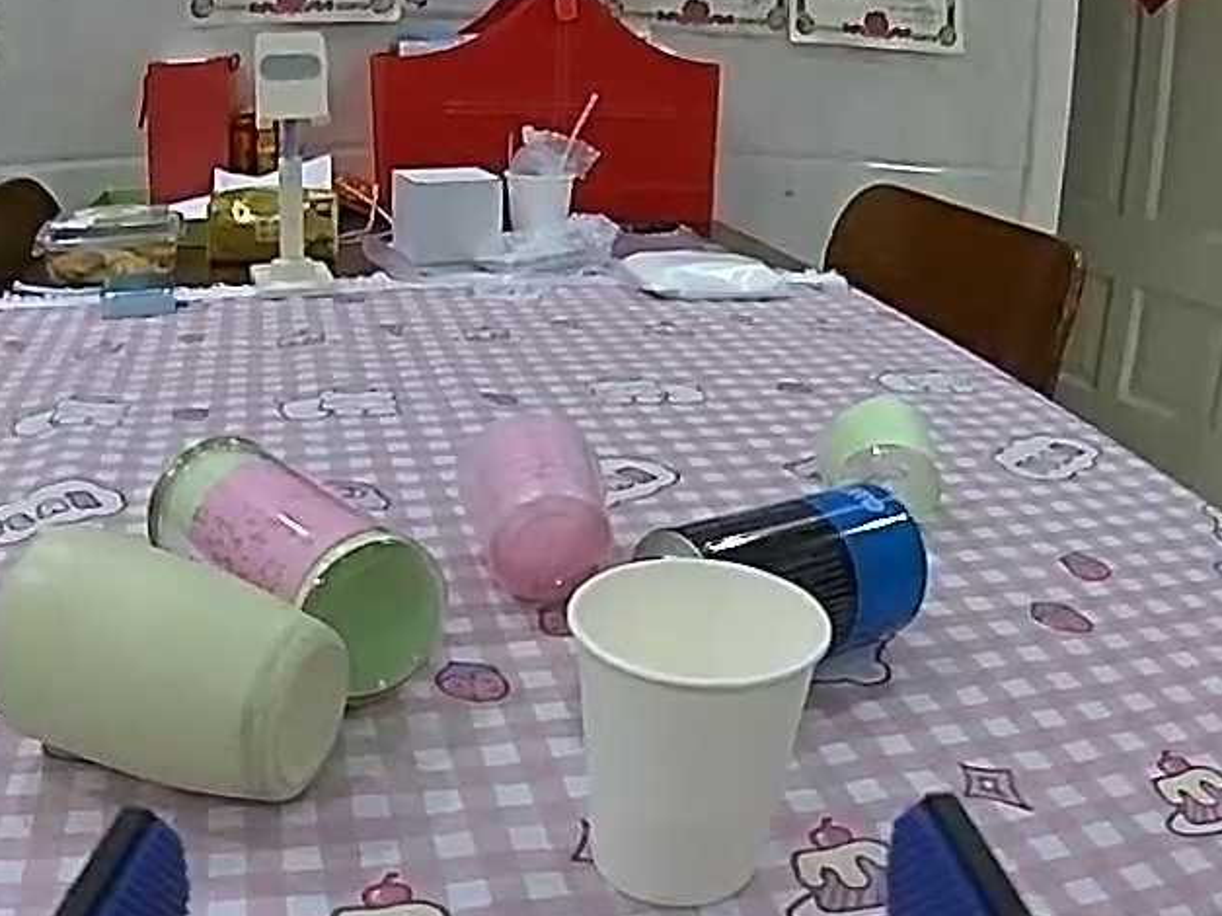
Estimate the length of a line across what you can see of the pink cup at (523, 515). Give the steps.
Physical size ≈ 5.8 cm
Edge pixels: (477, 534), (601, 484)
Size in the image = √((601 - 477)² + (534 - 484)²) = 134 px
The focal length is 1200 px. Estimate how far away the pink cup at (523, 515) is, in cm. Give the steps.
Depth = focal length × physical size / size in the image = 1200 × 5.8 / 134 = 51.9 cm
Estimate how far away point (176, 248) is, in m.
1.149
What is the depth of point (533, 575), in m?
0.516
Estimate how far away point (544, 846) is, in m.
0.372
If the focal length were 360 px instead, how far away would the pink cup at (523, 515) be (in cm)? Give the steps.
Depth = focal length × physical size / size in the image = 360 × 5.8 / 134 = 15.6 cm
